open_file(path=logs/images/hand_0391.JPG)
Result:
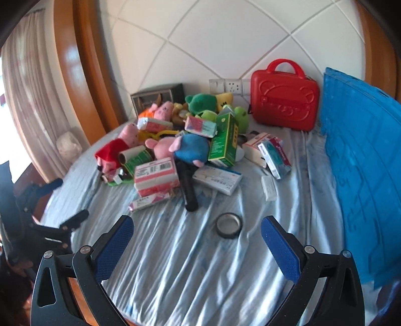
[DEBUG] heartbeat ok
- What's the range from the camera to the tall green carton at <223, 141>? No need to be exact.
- roughly 400 millimeters
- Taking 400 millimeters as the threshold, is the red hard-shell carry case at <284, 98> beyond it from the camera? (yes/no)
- yes
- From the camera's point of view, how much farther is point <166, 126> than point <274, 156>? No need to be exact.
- roughly 195 millimeters
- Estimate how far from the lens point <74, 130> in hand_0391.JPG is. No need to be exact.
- roughly 1232 millimeters
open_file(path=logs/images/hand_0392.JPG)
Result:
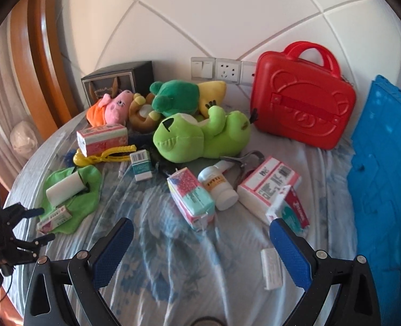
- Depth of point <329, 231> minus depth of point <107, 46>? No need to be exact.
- roughly -218 millimeters
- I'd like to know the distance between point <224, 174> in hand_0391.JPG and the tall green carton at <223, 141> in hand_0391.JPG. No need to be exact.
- roughly 87 millimeters
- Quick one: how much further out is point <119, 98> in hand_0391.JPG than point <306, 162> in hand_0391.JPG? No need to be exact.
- roughly 460 millimeters
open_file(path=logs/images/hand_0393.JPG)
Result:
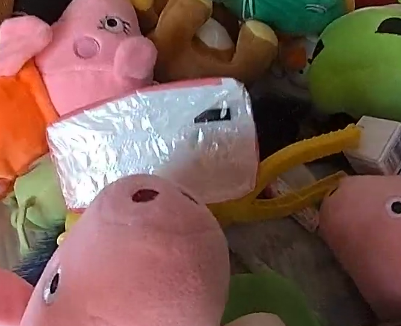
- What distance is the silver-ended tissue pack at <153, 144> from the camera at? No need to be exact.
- roughly 146 millimeters
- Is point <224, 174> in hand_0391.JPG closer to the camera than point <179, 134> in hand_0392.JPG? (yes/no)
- no
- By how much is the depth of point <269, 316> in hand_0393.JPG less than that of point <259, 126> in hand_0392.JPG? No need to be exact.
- 277 millimeters
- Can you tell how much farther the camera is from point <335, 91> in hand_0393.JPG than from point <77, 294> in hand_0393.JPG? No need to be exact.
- roughly 185 millimeters
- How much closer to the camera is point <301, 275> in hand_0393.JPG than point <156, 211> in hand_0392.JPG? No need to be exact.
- 75 millimeters
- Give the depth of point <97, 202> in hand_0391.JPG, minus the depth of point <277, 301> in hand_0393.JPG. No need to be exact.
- 211 millimeters
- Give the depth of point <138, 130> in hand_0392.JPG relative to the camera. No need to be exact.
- roughly 429 millimeters
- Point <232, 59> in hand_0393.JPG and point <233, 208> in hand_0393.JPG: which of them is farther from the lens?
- point <232, 59> in hand_0393.JPG
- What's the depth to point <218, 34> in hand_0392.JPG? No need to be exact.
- roughly 396 millimeters
